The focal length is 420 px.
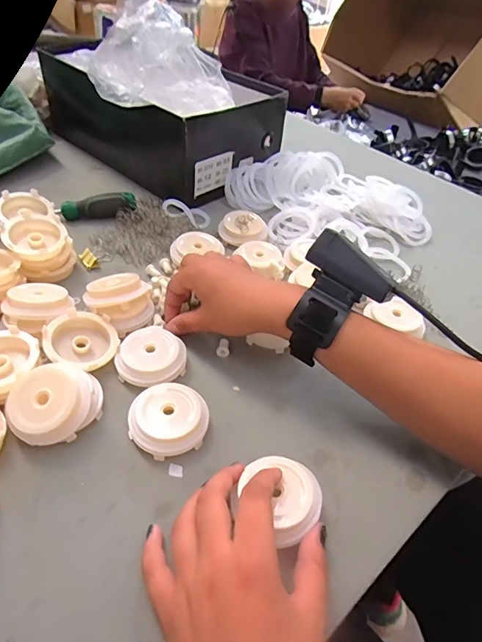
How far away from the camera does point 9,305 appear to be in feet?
1.179

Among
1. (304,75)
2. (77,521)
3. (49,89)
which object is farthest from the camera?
(304,75)

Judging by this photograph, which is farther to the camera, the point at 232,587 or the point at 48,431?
the point at 48,431

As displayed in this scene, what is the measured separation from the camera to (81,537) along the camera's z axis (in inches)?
10.38

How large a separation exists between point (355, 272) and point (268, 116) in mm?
395

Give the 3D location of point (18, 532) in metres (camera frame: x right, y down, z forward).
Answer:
(-0.140, 0.133, 0.263)

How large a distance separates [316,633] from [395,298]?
0.300 meters

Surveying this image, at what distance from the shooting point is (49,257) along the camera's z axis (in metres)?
0.408

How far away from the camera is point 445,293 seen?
17.96 inches

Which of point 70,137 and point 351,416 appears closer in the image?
point 351,416

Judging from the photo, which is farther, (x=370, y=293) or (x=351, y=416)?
(x=351, y=416)

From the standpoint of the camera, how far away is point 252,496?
0.235 m

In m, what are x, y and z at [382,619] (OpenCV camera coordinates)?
(0.218, 0.460, 0.645)

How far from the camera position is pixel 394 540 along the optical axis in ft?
0.896

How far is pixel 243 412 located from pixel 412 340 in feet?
0.462

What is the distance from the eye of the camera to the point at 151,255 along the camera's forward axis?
46.8 centimetres

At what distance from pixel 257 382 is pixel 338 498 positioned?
0.368 feet

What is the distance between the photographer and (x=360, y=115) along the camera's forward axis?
1.389m

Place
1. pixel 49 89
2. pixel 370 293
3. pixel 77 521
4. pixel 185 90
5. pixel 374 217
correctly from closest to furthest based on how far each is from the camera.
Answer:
pixel 77 521 → pixel 370 293 → pixel 185 90 → pixel 374 217 → pixel 49 89

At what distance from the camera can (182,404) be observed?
318mm

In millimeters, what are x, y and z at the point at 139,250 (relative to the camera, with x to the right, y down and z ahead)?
(-115, -80, 475)

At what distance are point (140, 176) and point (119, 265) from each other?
19.4 cm

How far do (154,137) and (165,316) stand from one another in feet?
1.045
